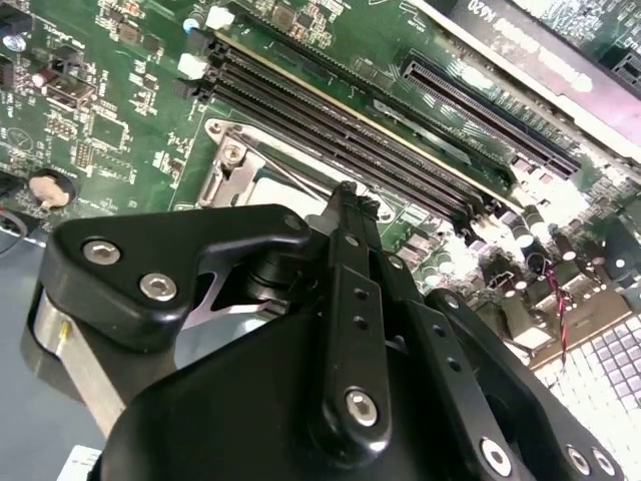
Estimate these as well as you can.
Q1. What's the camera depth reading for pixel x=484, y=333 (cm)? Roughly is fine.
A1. 11

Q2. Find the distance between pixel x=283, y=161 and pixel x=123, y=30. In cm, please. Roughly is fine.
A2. 8

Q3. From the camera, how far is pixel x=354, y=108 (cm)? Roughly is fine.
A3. 14

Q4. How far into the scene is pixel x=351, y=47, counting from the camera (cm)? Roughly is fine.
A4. 16

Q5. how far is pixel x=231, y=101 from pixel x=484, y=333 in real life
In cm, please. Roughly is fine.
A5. 13

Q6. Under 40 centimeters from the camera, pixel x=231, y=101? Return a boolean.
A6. True

